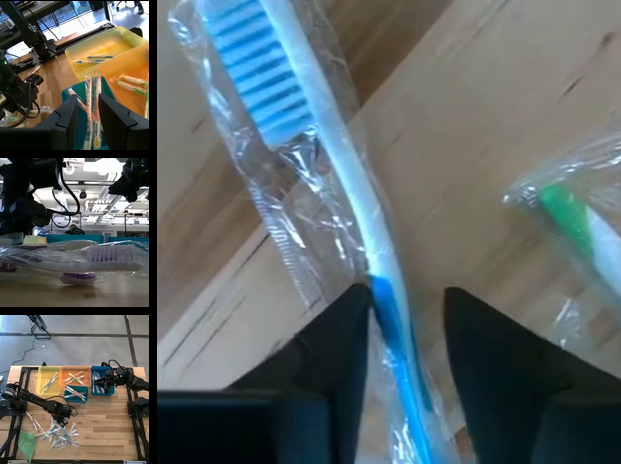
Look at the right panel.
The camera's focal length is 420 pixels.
fingertip-to-blue-bristled toothbrush located at (361, 199) distance = 36 mm
move to the green-accented brush located at (620, 279) in tool frame = 56 mm right; 8 mm up; 1 mm forward
